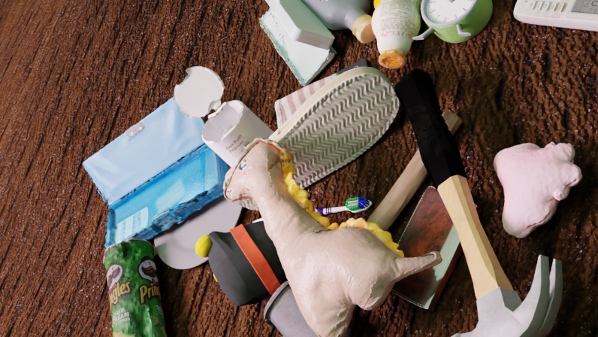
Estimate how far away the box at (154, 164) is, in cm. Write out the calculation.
Edges: (105, 245), (225, 164)
Physical size ≈ 21.8 cm
Size in pixels = √((225 - 105)² + (245 - 164)²) = 145 px
Focal length ≈ 690 px
Distance from the camera = focal length · physical size / size in pixels = 690 · 21.8 / 145 = 103.7 cm
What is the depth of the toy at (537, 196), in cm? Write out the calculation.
Edges: (525, 143), (525, 237)
Physical size ≈ 9.4 cm
Size in pixels = 237 - 143 = 94 px
Distance from the camera = focal length · physical size / size in pixels = 690 · 9.4 / 94 = 69.0 cm
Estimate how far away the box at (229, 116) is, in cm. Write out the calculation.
Edges: (186, 69), (254, 139)
Physical size ≈ 13.3 cm
Size in pixels = √((254 - 186)² + (139 - 69)²) = 98 px
Distance from the camera = focal length · physical size / size in pixels = 690 · 13.3 / 98 = 93.6 cm
